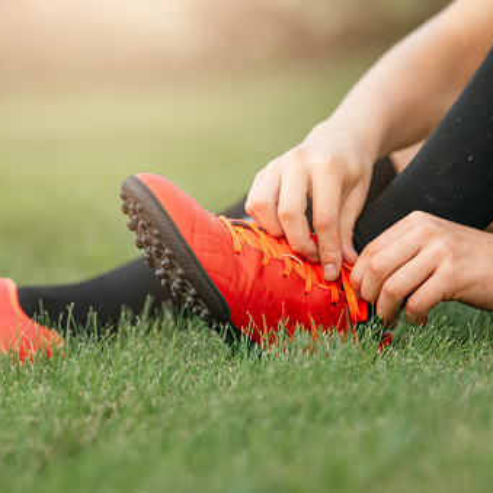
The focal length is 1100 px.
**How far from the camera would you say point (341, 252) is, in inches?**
37.1 inches.

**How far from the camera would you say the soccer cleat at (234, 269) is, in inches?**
36.2 inches.

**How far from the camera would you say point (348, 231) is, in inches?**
37.4 inches.

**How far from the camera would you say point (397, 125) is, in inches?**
41.5 inches.

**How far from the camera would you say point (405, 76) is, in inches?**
41.8 inches.

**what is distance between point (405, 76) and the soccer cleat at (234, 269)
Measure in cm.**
28.4 centimeters.

